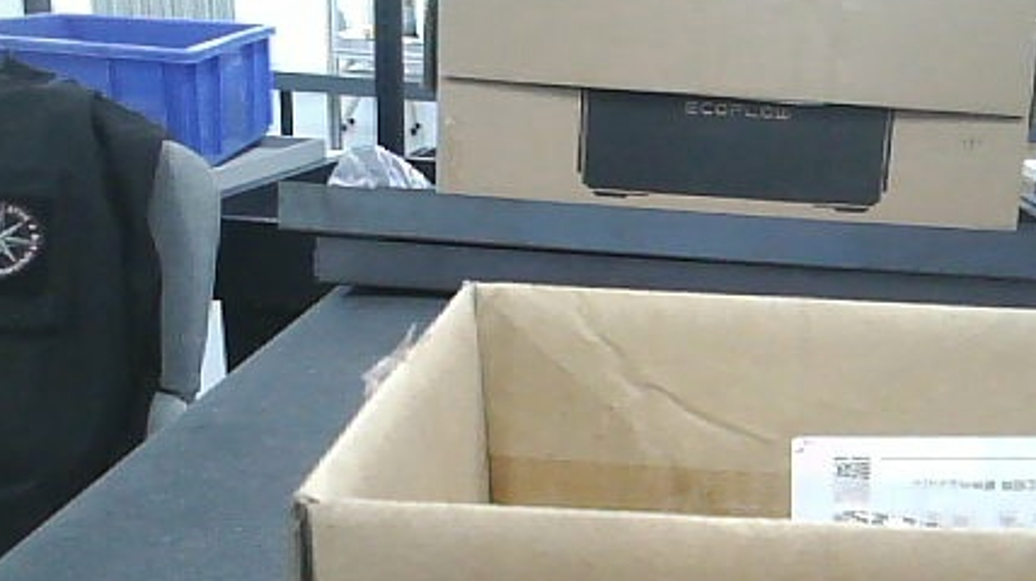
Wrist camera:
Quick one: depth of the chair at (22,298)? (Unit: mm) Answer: 989 millimetres.
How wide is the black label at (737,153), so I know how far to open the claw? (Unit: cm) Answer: 7.5 centimetres.
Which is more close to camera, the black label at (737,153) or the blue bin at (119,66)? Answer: The black label.
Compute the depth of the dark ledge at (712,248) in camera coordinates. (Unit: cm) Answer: 93.5 centimetres.
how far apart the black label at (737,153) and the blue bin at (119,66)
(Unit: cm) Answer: 76.4 centimetres.
